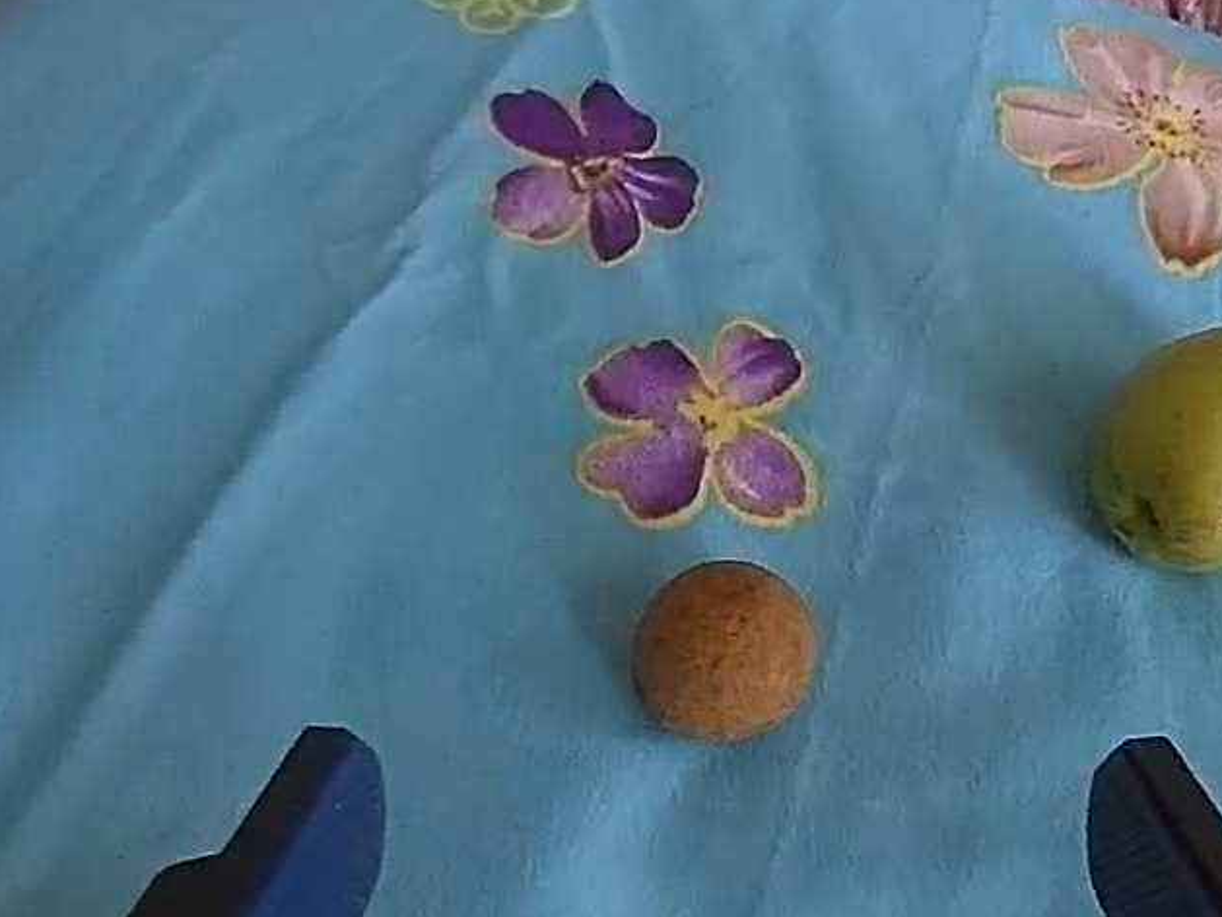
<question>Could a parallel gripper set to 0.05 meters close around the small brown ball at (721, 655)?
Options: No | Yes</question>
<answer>Yes</answer>
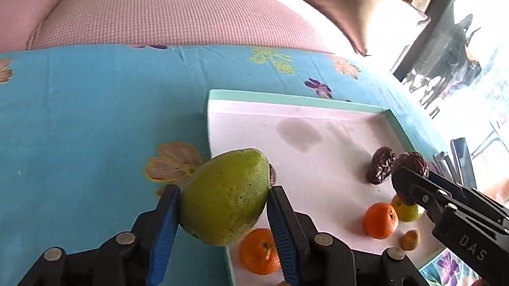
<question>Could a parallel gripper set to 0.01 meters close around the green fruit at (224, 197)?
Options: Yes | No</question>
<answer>No</answer>
